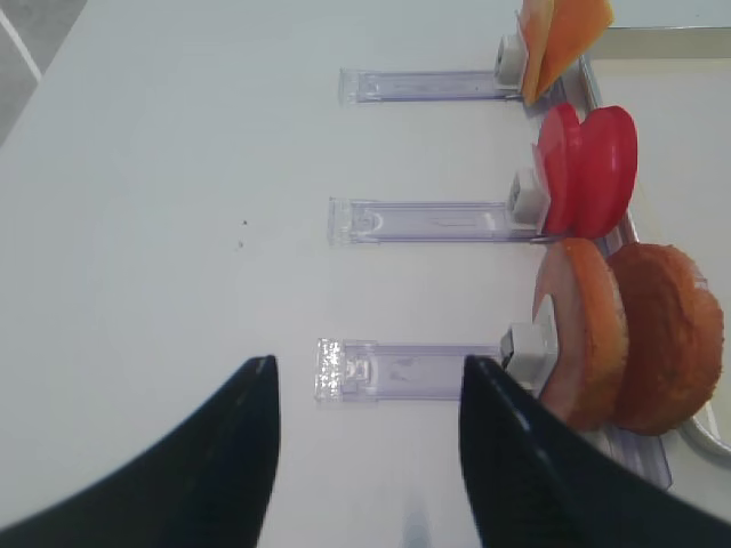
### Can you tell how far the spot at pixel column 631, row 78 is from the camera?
~48 centimetres.

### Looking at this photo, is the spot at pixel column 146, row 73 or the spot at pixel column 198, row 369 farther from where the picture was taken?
The spot at pixel column 146, row 73.

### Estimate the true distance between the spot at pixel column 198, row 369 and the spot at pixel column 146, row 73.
~31 centimetres.

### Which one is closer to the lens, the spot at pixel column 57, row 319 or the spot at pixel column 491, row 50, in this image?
The spot at pixel column 57, row 319.

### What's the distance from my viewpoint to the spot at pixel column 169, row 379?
~34 centimetres.

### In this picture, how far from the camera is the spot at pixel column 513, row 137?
~45 centimetres.

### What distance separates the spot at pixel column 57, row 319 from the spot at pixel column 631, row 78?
~48 centimetres.

